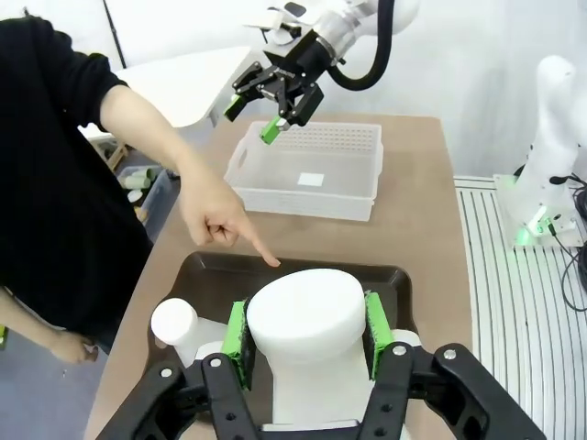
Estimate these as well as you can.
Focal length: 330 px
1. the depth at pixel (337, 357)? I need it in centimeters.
Around 12 centimeters
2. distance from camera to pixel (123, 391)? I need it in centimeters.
Around 45 centimeters
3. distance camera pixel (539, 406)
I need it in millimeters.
Around 452 millimeters
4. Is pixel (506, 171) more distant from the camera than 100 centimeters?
Yep
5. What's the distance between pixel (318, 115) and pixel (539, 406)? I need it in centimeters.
Around 86 centimeters
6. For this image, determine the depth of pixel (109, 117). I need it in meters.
Around 0.48 meters
